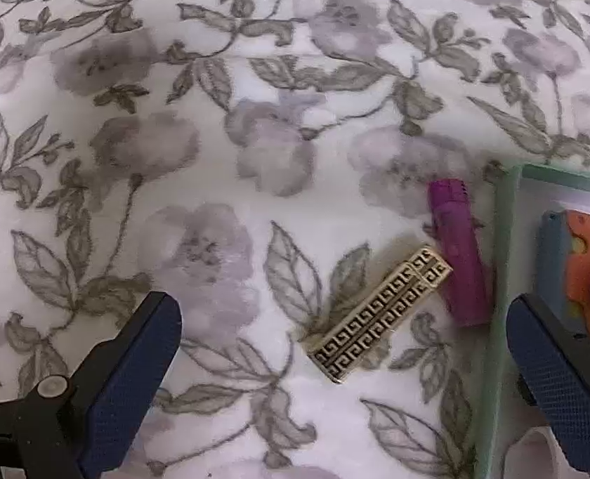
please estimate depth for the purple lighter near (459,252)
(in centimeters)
Roughly 21.3 cm.

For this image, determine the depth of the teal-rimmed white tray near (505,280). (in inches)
7.5 in.

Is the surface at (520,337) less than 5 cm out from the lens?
no

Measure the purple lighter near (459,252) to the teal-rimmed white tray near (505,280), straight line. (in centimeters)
About 3.1 cm, straight-line.

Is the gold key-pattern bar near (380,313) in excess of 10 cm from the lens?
yes

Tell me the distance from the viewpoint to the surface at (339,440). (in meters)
Estimated at 0.193 m.

